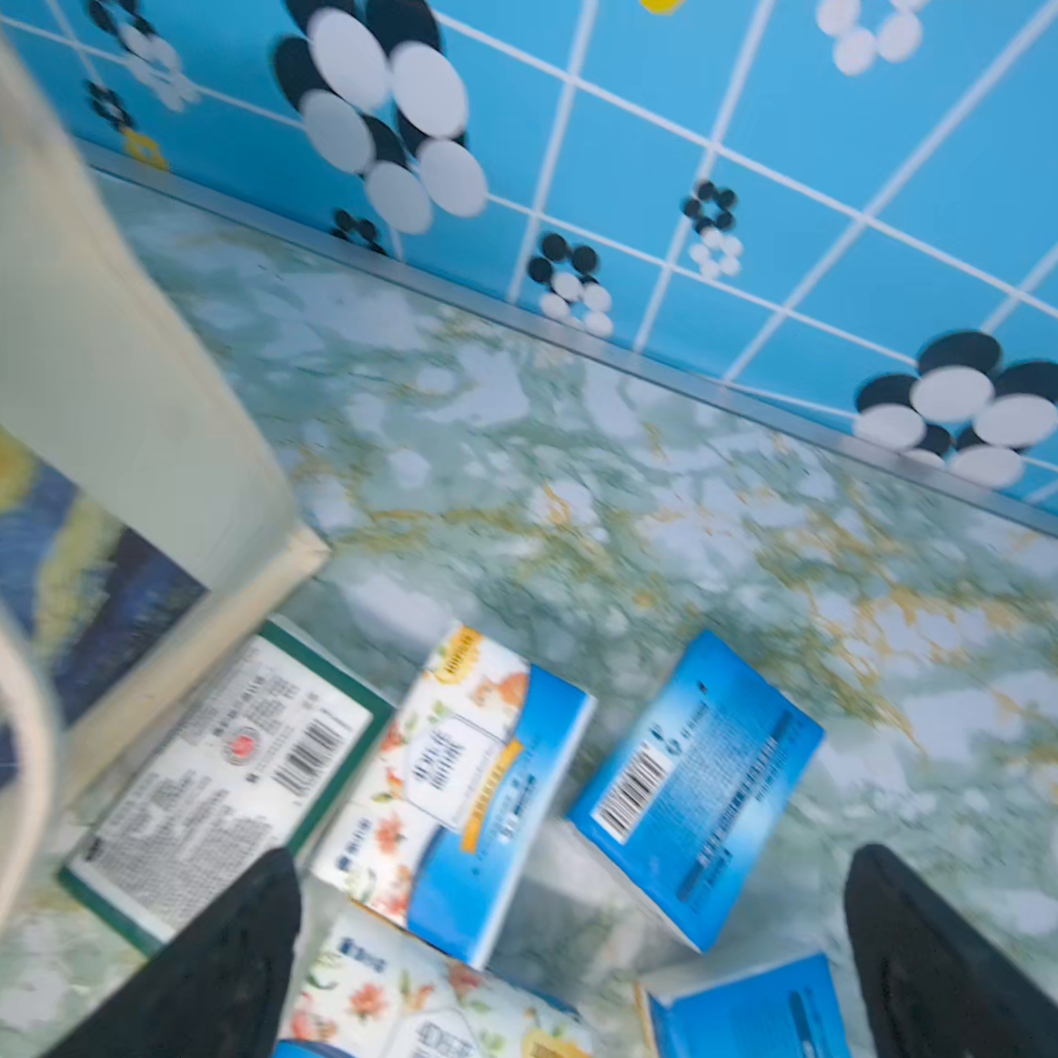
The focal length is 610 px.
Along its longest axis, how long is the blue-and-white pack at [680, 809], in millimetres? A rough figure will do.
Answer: 130 mm
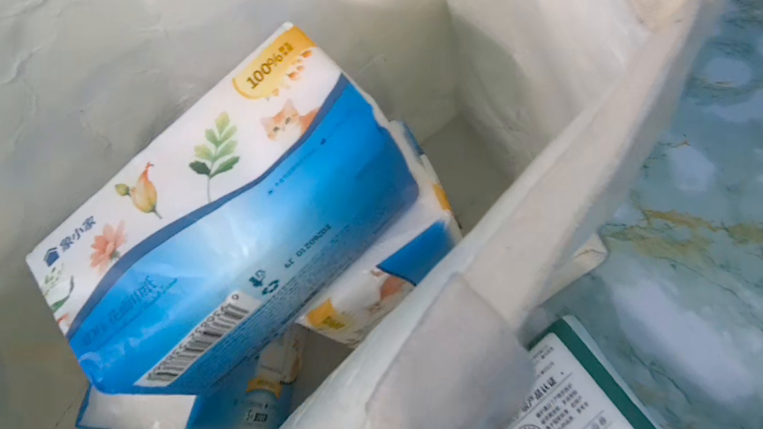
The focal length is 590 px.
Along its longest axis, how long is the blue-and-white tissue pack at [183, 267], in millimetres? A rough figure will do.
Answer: 132 mm
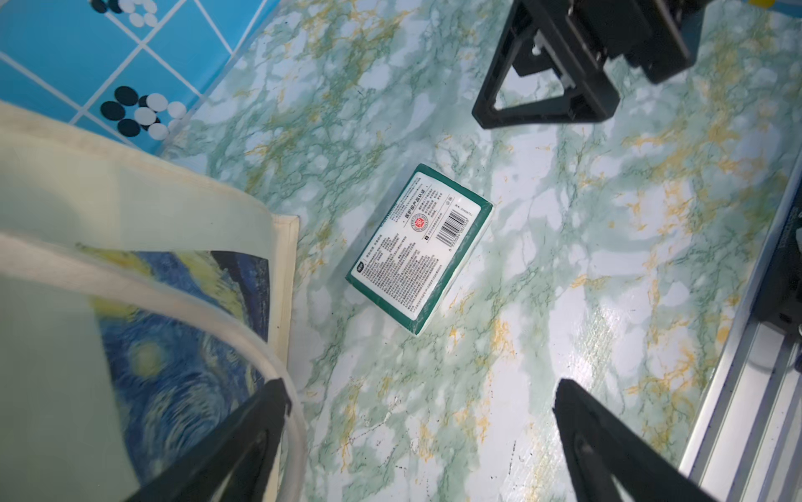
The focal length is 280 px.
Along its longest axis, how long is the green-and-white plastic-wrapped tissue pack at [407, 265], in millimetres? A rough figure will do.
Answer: 135 mm
